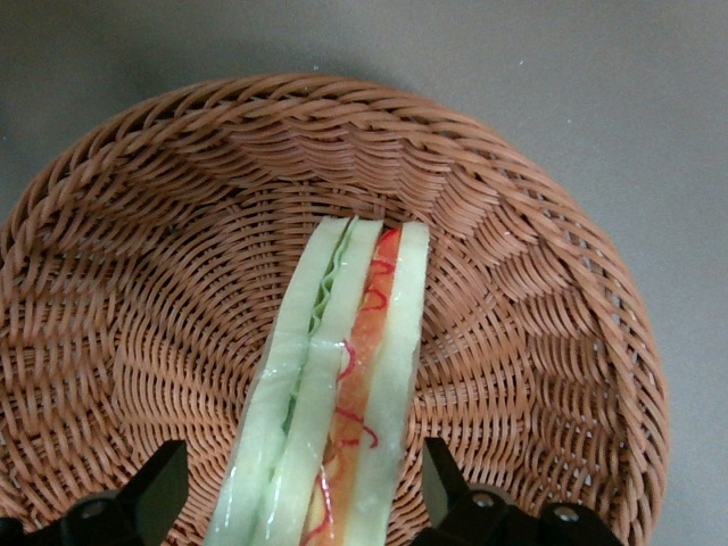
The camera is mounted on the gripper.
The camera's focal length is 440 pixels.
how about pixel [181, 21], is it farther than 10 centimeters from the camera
Yes.
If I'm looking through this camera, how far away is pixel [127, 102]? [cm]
21.4 centimeters.
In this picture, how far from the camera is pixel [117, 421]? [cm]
23.9 centimeters.
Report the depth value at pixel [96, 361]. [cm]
22.7 centimeters.
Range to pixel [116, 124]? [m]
0.162 meters.
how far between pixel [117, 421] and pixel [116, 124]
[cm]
16.2 centimeters.
